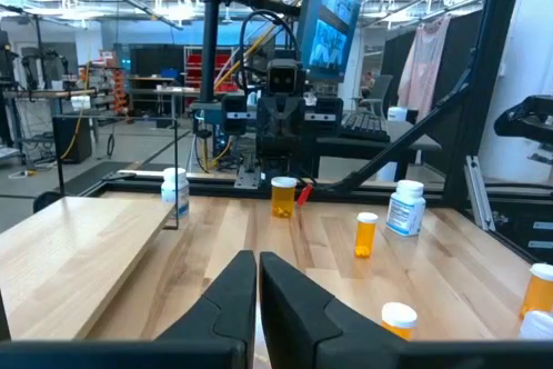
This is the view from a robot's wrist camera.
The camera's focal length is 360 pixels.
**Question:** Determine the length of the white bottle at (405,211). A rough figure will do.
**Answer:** Roughly 9 cm at its longest.

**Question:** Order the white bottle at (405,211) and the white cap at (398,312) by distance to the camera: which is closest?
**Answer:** I'd say the white cap.

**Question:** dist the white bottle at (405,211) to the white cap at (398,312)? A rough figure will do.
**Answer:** ~31 cm

